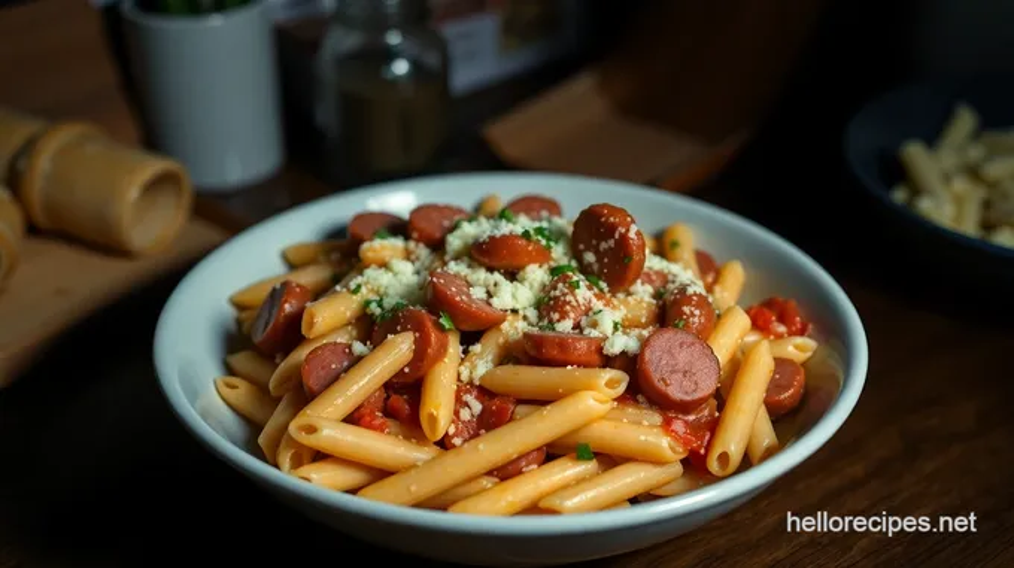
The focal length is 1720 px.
Depth of the rim of white bowl from the viewer in inches?
=> Around 18 inches.
Give the depth of the penne pasta @ column 489, row 449 relative to the camera. (Unit: inches)
=> Around 19 inches.
distance from camera to the sliced sausage @ column 677, row 370 in inches?
=> Around 20 inches.
